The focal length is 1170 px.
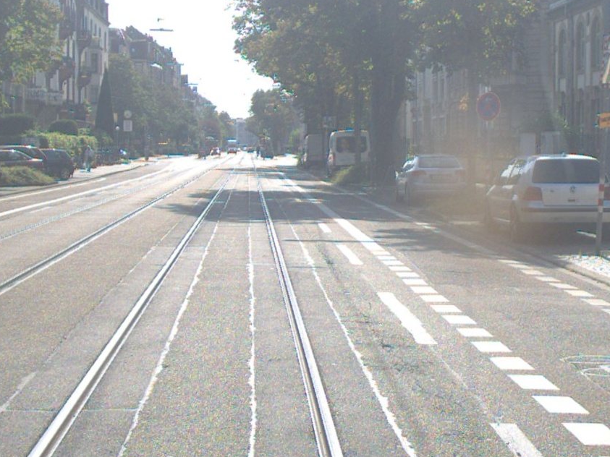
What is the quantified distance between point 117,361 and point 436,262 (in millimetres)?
7703

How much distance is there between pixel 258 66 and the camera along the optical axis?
78.3 m

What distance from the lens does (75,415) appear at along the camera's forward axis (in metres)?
6.80

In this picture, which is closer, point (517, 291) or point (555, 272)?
point (517, 291)

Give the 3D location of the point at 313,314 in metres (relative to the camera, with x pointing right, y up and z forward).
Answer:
(0.08, -0.73, 10.58)

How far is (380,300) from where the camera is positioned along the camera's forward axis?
1172cm

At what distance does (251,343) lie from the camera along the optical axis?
883 centimetres

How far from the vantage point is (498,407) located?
6.93 m

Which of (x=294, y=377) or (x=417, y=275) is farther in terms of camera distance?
(x=417, y=275)

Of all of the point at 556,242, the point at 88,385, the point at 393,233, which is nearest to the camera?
the point at 88,385

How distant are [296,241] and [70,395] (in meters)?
11.4

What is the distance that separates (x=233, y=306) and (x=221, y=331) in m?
1.51

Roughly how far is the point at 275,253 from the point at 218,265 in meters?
1.79

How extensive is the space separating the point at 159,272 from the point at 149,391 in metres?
6.70

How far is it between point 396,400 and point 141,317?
156 inches

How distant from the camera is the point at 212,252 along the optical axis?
1623 centimetres

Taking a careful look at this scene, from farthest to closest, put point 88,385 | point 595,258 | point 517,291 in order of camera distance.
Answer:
point 595,258, point 517,291, point 88,385

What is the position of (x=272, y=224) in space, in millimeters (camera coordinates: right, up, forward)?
(-636, 73, 22782)

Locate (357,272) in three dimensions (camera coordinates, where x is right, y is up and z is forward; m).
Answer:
(0.62, -0.50, 13.95)

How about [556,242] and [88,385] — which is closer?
[88,385]

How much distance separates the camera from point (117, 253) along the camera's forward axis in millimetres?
16356

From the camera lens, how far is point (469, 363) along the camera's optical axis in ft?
27.6

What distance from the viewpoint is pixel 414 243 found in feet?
59.9
